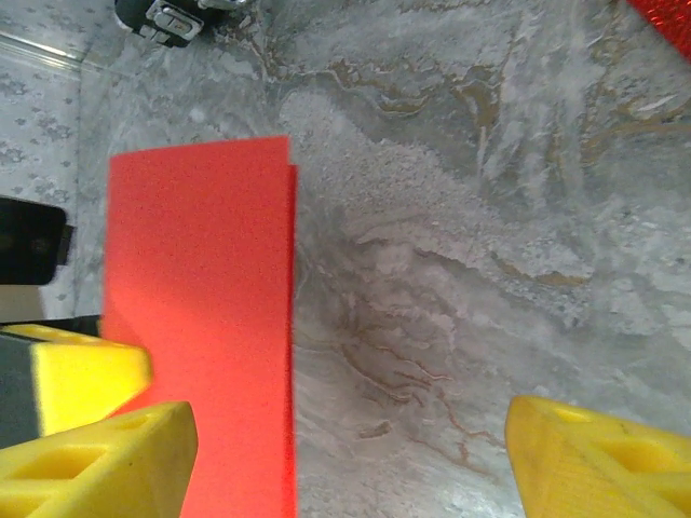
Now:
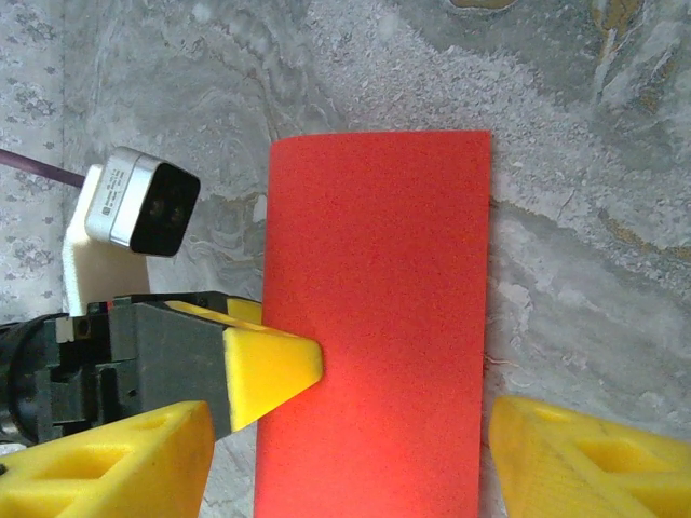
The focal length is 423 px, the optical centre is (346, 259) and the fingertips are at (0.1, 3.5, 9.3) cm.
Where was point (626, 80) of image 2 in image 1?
[496, 160]
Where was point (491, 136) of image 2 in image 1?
[416, 203]
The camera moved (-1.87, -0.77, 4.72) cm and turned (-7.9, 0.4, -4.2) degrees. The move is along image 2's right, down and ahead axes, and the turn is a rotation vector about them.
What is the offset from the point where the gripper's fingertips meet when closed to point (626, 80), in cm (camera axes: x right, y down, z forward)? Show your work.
Same point in image 1: (496, 160)
Lens distortion: small
With the camera's turn undone = (496, 160) rotated by (7.9, -0.4, 4.2) degrees = (508, 108)
Shift in x = 508 - 626 = -118 px
Pixels from centre = 508 - 346 = 162 px
Depth = (focal length * move right - pixels from centre * move ahead) / shift = (423 * (-1.87) - 162 * 4.72) / (-118) = (-791.01 - 764.64) / (-118) = -1555.65 / (-118) = 13.2 cm
Right of the camera: about 8.9 cm
Down from the camera: about -5.7 cm
Offset = (right, down, depth) - fingertips = (8.9, -5.7, 13.2) - (0.1, 3.5, 9.3) = (8.8, -9.2, 3.9) cm
Is that point where the fingertips would close? no
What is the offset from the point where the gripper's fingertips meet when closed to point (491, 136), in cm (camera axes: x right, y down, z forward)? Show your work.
Same point in image 1: (416, 203)
Lens distortion: small
With the camera's turn undone = (416, 203) rotated by (7.9, -0.4, 4.2) degrees = (421, 148)
Shift in x = 421 - 491 = -70 px
Pixels from centre = 421 - 346 = 75 px
Depth = (focal length * move right - pixels from centre * move ahead) / shift = (423 * (-1.87) - 75 * 4.72) / (-70) = (-791.01 - 354) / (-70) = -1145.01 / (-70) = 16.4 cm
Right of the camera = (x - centre x) * depth / focal length = (491 - 346) * 16.4 / 423 = 5.6 cm
Down from the camera = (y - centre y) * depth / focal length = (136 - 259) * 16.4 / 423 = -4.8 cm
Offset = (right, down, depth) - fingertips = (5.6, -4.8, 16.4) - (0.1, 3.5, 9.3) = (5.5, -8.3, 7.1) cm
Is that point where the fingertips would close? no
